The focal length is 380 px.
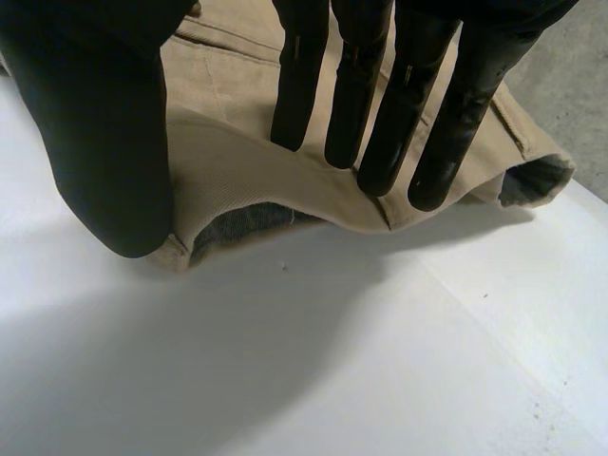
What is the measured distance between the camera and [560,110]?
575 millimetres

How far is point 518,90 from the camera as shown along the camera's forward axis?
0.606 metres

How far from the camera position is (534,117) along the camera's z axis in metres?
0.597

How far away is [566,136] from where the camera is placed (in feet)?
1.889

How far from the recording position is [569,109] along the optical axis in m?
0.567

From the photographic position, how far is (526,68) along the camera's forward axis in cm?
59.3

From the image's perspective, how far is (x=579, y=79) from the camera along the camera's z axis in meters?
0.553
